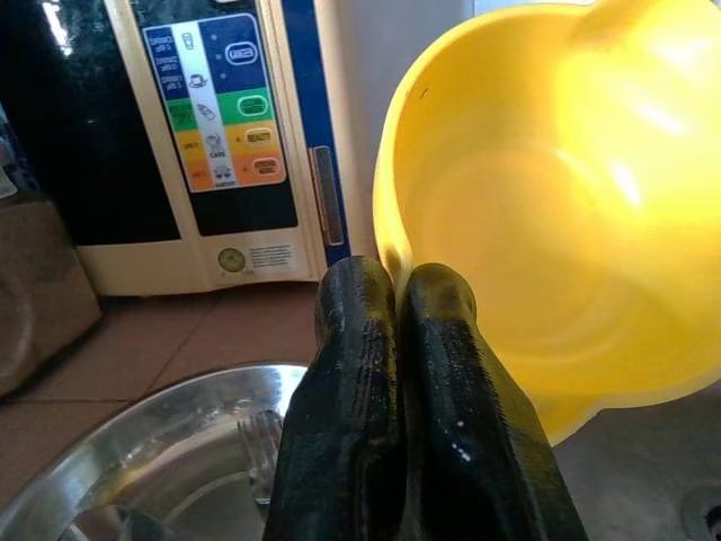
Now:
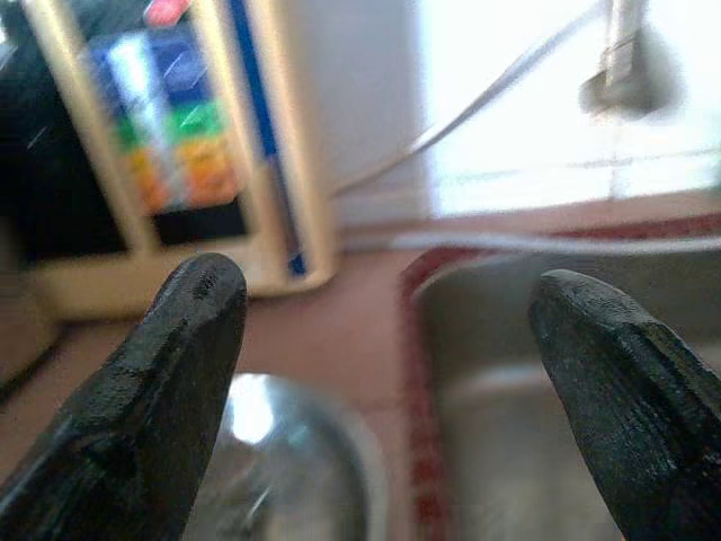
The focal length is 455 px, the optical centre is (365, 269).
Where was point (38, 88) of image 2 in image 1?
[103, 61]
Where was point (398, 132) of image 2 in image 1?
hidden
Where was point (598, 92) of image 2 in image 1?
hidden
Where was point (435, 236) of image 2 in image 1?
hidden
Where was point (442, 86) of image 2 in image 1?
hidden
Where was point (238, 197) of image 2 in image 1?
[286, 179]
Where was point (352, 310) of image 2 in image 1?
hidden
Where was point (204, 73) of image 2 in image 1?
[263, 54]
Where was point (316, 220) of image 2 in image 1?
[361, 207]
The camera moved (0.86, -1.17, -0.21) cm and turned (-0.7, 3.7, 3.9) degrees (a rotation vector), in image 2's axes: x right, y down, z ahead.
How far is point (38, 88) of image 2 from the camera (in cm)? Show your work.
Same point in image 1: (103, 61)
Lens distortion: small
Corrected for the turn = (103, 61) rotated by (0.7, -3.7, -3.9) degrees = (46, 66)
Parallax in y = 66 - 88 = -22 px
Pixels from centre = 66 - 269 = -203 px
Depth = (focal length * move down - pixels from centre * move ahead) / parallax = (455 * (-1.17) - (-203) * (-0.21)) / (-22) = (-532.35 - 42.63) / (-22) = -574.98 / (-22) = 26.1 cm
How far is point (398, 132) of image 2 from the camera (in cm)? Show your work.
Same point in image 1: hidden, so can't triangulate
Depth ~ 44.7 cm
